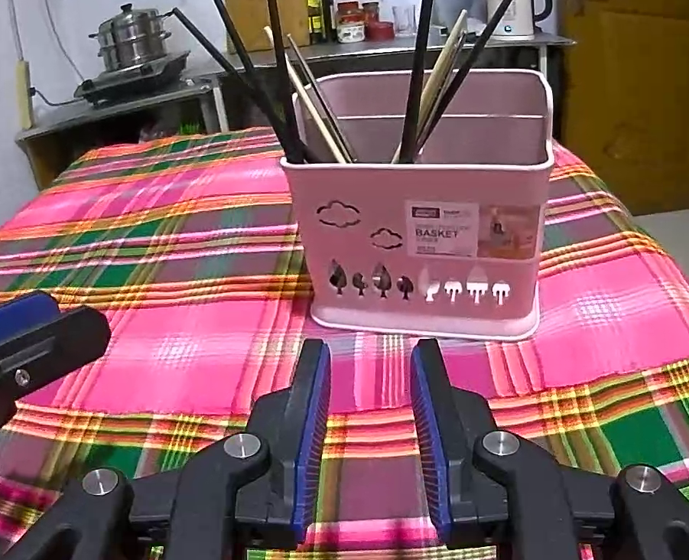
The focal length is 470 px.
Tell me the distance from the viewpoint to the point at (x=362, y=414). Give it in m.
I'd say 0.237 m.
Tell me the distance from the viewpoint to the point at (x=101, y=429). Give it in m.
I'd say 0.243 m.
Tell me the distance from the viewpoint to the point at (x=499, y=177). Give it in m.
I'd say 0.213 m.
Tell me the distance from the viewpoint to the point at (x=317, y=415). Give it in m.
I'd say 0.093 m.
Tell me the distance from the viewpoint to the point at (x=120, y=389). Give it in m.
I'd say 0.269 m.
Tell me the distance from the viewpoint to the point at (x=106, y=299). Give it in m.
I'd say 0.354 m.
